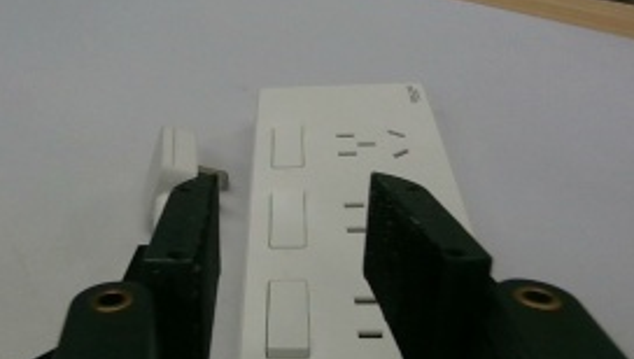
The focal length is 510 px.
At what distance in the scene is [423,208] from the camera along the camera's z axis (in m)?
0.089

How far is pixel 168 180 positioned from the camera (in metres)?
0.206

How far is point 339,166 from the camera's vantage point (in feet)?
0.725

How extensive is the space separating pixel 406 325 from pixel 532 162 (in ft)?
0.652

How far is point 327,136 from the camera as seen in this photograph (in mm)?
236

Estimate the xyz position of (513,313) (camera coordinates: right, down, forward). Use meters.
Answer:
(0.025, 0.017, 0.068)

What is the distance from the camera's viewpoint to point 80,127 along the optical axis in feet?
0.921

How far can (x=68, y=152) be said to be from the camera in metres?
0.264

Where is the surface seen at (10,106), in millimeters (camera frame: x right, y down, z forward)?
(-193, -46, 296)

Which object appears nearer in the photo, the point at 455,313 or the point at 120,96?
the point at 455,313

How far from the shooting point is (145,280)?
72mm

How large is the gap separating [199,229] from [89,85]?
0.895 feet

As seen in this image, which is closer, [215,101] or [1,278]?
[1,278]

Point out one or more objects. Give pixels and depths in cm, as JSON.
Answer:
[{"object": "plug", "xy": [175, 159], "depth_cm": 20.9}]

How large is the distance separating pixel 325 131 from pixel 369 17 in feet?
0.545

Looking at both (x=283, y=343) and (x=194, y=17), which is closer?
(x=283, y=343)

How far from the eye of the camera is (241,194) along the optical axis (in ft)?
0.795

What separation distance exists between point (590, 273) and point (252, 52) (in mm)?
230
